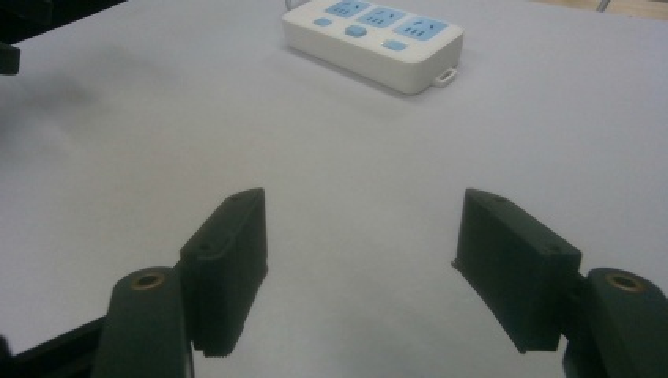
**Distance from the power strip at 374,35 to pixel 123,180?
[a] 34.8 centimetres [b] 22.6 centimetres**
b

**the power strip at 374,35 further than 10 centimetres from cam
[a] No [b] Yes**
b

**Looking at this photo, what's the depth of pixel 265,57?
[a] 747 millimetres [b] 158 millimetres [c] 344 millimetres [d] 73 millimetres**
c

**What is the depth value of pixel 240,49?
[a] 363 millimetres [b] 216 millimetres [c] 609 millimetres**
a

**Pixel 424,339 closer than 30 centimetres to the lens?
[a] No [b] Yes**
b

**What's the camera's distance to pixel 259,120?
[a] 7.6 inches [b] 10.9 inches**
b

